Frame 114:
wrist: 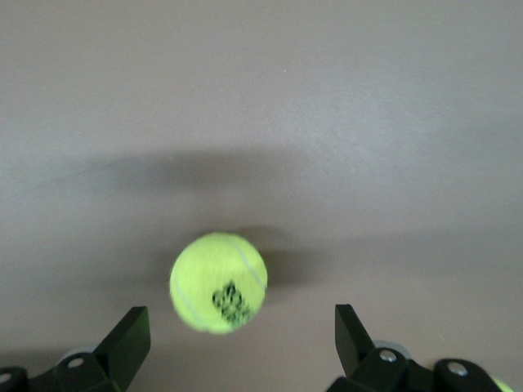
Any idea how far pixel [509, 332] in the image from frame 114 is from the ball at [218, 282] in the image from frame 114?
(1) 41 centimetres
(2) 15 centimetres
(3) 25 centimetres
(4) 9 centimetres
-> (3)
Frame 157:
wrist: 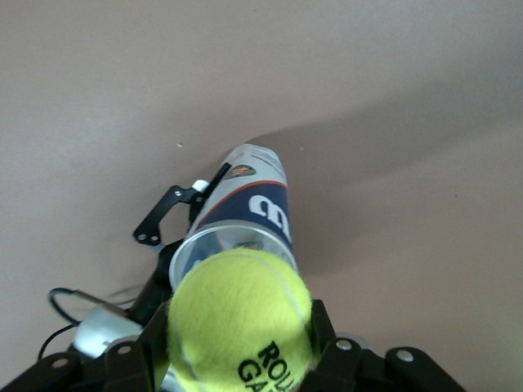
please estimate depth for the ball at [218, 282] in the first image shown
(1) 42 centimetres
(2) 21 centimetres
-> (2)
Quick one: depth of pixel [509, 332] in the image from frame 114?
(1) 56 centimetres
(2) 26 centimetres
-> (2)
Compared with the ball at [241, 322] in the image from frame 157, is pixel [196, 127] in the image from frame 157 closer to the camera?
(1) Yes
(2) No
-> (2)
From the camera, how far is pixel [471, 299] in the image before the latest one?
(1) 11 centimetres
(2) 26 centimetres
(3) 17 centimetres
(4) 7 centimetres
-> (2)
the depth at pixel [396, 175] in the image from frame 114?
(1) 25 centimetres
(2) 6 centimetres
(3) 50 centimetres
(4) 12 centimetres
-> (1)
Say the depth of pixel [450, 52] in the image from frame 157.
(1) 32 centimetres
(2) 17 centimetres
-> (1)
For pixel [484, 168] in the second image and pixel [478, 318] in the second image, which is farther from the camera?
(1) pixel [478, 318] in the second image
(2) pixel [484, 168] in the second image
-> (1)
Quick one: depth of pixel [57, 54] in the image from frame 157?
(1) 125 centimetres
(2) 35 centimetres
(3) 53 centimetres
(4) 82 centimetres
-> (2)
